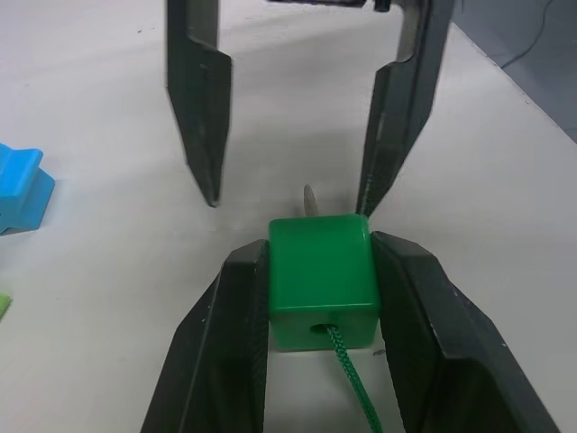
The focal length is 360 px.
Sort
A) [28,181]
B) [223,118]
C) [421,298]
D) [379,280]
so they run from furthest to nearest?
[28,181] → [223,118] → [379,280] → [421,298]

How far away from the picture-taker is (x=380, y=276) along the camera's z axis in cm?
8.6

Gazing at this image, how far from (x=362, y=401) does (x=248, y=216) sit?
0.076 m

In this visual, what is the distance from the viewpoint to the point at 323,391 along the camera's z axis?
97 mm

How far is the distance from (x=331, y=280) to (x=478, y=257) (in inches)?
2.43

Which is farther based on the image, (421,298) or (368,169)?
(368,169)

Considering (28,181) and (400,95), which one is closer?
(400,95)

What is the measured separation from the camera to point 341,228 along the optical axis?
0.094 metres

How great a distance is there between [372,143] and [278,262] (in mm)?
43

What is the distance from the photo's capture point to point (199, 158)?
0.113 m

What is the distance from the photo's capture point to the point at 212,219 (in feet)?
0.462

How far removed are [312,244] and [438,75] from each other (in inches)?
2.25

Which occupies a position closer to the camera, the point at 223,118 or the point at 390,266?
the point at 390,266

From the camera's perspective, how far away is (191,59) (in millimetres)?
100

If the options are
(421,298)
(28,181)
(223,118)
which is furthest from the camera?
(28,181)

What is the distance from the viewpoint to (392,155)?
0.330ft

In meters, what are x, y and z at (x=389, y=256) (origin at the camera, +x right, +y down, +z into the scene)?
(0.023, 0.009, 0.081)

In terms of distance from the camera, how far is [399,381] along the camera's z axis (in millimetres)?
74

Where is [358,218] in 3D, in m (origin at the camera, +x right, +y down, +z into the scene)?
(0.019, 0.001, 0.096)

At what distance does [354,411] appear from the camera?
93 mm

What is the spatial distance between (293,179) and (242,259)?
2.81 inches

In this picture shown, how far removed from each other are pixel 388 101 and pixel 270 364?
0.081 m

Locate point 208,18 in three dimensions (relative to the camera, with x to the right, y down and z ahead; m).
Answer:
(-0.023, -0.058, 0.104)
